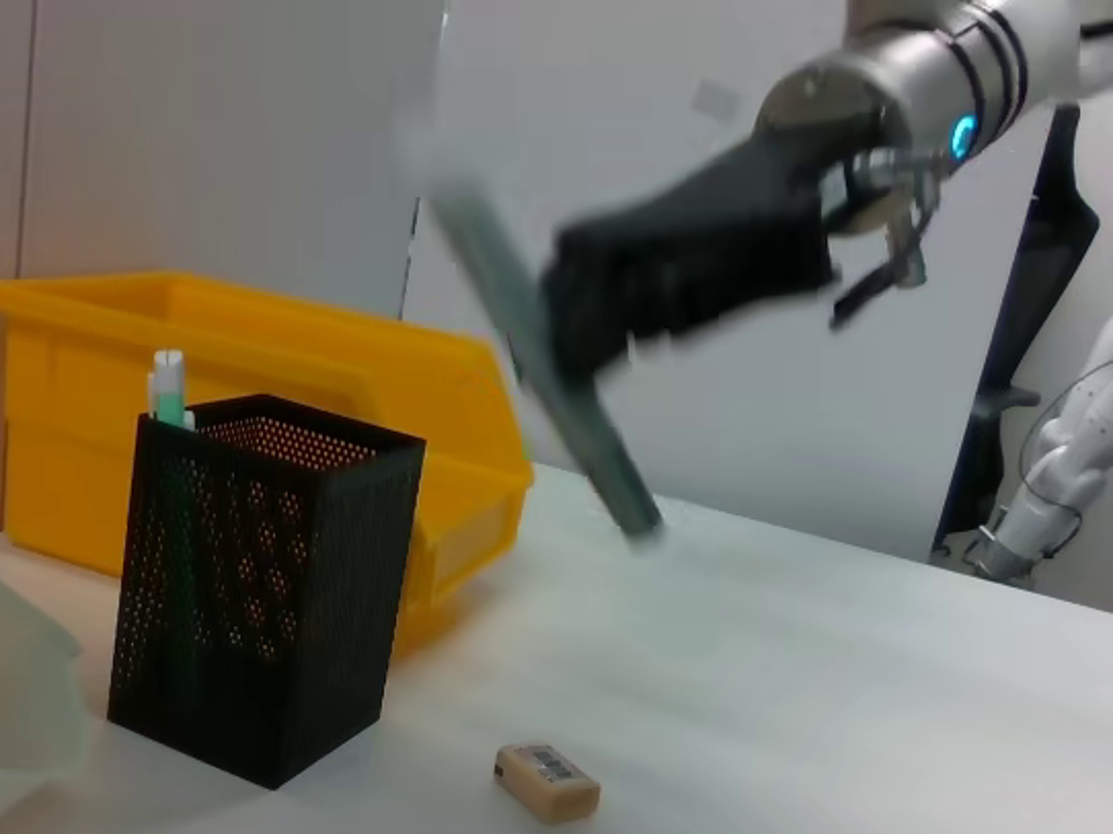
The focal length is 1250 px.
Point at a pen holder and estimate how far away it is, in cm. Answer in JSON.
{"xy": [272, 514], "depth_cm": 38.7}
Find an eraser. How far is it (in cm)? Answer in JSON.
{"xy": [545, 781], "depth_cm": 41.2}
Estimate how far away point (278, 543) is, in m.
0.389
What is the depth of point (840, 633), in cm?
64.4
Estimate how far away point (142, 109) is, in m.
0.610
